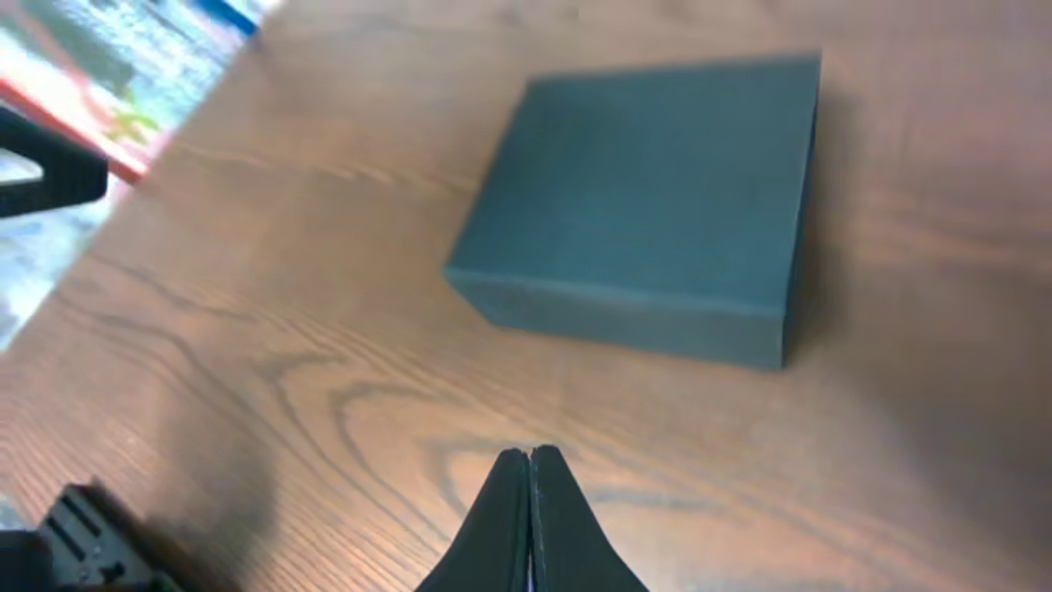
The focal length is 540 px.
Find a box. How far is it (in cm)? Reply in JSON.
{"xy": [648, 208], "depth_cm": 30.7}
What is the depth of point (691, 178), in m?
0.306
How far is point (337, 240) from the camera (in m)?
0.544
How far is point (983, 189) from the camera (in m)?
0.325
